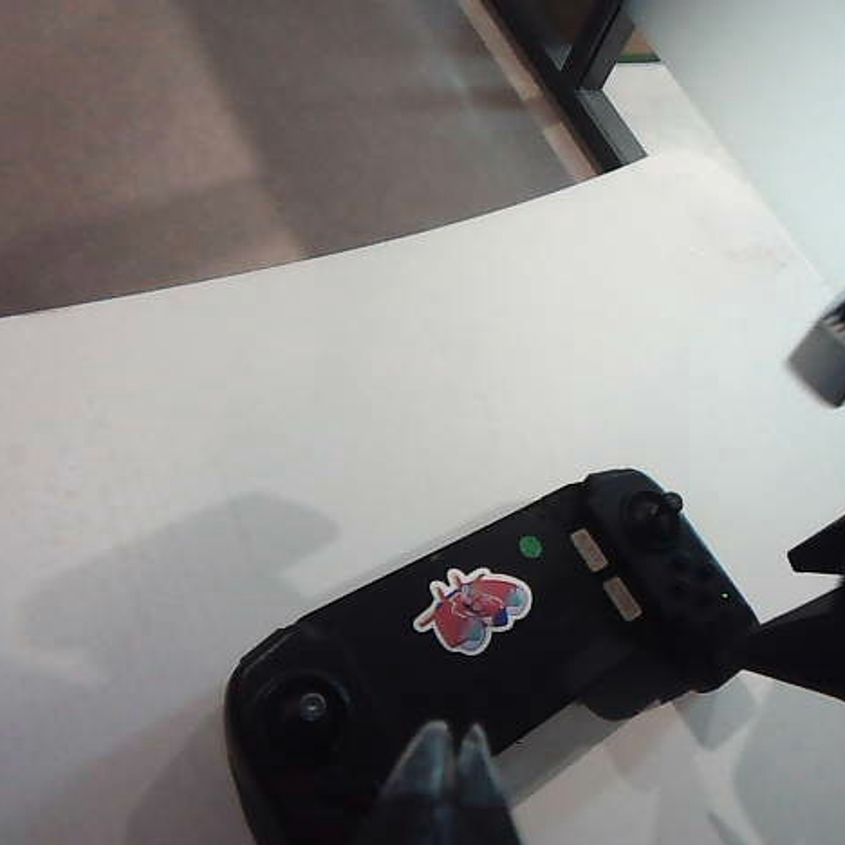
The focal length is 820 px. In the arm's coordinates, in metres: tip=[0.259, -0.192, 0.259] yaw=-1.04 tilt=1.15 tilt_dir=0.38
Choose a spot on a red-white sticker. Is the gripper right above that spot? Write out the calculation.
Red-white sticker: at (475, 609)
Spot straight below the gripper: below the image
Gap right in the image ≈ 0.054 m
Gap up in the image ≈ 0.112 m
Image right, in the arm's axes = (cos(yaw), sin(yaw)) = (cos(-1.04), sin(-1.04)) = (0.506, -0.862)
Image up, in the arm's axes = (-sin(yaw), cos(yaw)) = (0.862, 0.506)
Move = gap right * image right + gap up * image up = 0.054 * (0.506, -0.862) + 0.112 * (0.862, 0.506) = (0.124, 0.010) m
New position = tip + move = (0.259, -0.192) + (0.124, 0.010) = (0.383, -0.182) m
Distance to move = sqrt(0.124^2 + 0.010^2) = 0.124 m
Lined up (within 0.02 m)? 0.124 >= 0.02, so no
